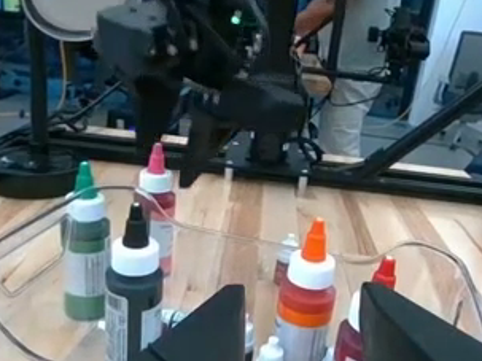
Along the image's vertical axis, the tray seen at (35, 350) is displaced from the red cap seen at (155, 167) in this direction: down.
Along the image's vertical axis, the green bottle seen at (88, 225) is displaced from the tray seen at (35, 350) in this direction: up.
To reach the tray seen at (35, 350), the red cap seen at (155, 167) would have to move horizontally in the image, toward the left.
